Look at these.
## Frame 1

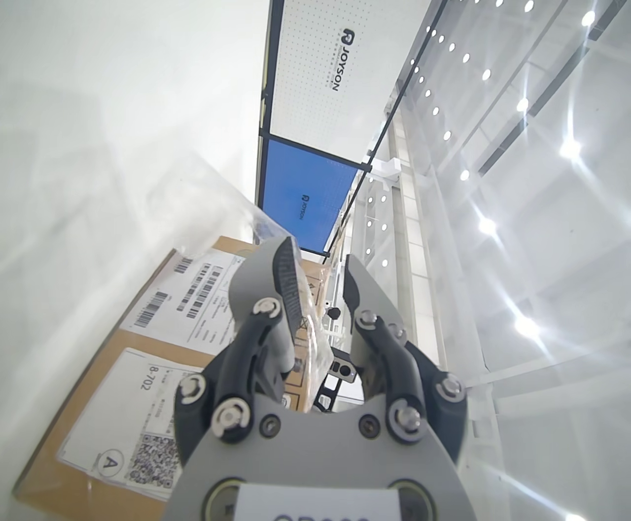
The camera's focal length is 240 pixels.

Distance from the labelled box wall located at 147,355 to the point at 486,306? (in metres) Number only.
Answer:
5.63
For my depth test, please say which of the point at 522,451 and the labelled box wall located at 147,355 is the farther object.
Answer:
point at 522,451
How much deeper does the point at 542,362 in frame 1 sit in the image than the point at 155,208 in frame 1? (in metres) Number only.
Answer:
3.35
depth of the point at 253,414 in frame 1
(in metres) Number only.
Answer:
0.06
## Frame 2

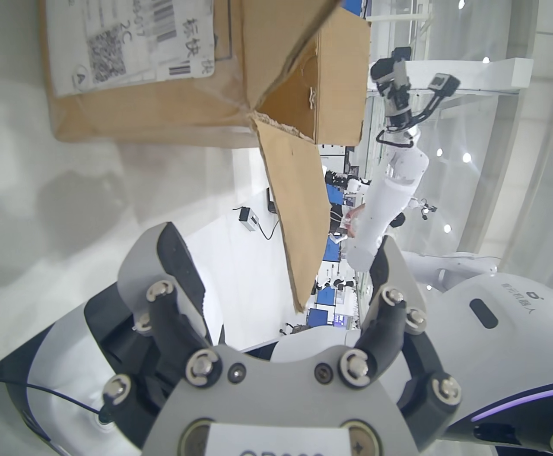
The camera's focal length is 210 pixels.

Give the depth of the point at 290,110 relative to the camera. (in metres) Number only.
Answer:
0.39
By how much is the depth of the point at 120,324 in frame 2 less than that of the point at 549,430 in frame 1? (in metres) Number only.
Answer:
2.62
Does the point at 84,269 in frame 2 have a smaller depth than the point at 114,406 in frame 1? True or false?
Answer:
False
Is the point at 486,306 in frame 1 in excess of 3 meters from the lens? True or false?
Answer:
True
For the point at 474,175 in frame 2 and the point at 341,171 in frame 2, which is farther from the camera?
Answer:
point at 474,175 in frame 2
